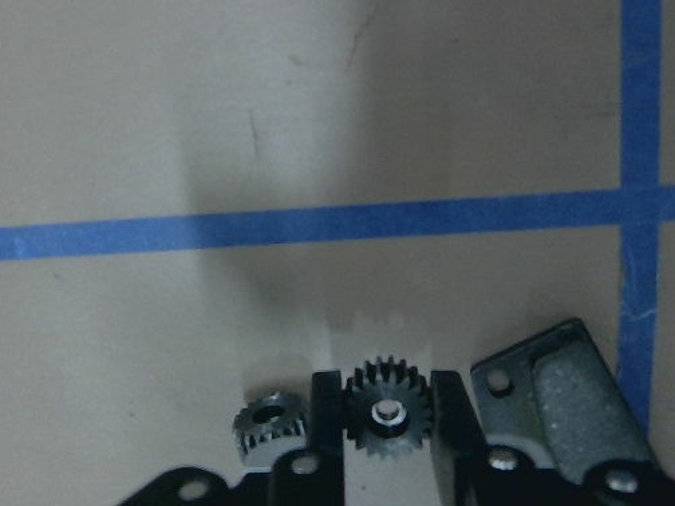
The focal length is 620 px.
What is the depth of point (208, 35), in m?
0.16
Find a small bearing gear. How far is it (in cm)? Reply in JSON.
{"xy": [389, 408], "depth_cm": 14.9}
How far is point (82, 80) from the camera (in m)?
0.16
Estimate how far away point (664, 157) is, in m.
0.16
